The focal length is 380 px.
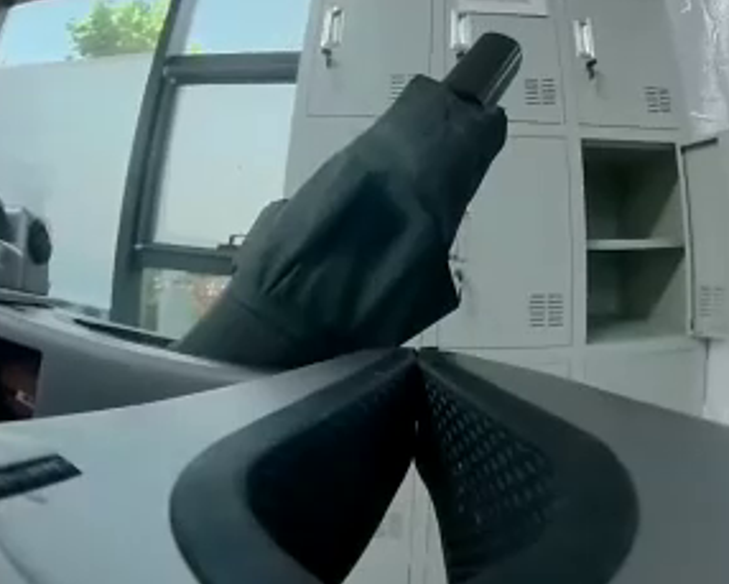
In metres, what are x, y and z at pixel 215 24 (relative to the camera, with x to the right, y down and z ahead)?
(-0.732, -1.151, 1.425)

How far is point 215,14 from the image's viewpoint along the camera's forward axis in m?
1.420

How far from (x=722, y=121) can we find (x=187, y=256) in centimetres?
185.5

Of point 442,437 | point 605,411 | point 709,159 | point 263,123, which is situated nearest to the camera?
point 605,411

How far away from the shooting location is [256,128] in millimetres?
1446

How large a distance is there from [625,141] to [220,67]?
5.007 feet

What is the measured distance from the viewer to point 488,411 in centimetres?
8.7

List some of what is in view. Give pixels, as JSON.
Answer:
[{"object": "umbrella", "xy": [353, 228]}]

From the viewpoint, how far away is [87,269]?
1.629 metres

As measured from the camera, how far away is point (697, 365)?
673mm

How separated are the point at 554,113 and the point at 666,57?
344 mm

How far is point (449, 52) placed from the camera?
666 mm

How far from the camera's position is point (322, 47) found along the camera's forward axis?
69.9 centimetres

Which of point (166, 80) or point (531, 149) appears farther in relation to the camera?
point (166, 80)

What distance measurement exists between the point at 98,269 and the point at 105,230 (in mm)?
172

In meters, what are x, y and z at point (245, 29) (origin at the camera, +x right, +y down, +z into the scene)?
(-0.569, -1.105, 1.406)

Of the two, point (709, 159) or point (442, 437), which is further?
point (709, 159)

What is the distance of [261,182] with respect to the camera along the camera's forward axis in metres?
1.464
